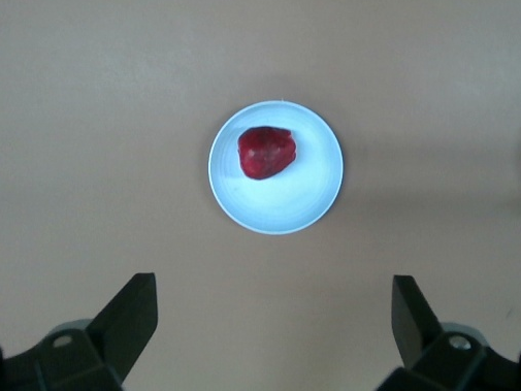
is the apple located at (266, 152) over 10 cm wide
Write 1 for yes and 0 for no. 0
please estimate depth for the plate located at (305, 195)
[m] Approximately 0.618 m
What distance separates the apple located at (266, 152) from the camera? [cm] Approximately 53.9 cm
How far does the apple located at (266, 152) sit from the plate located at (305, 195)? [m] Approximately 0.117 m
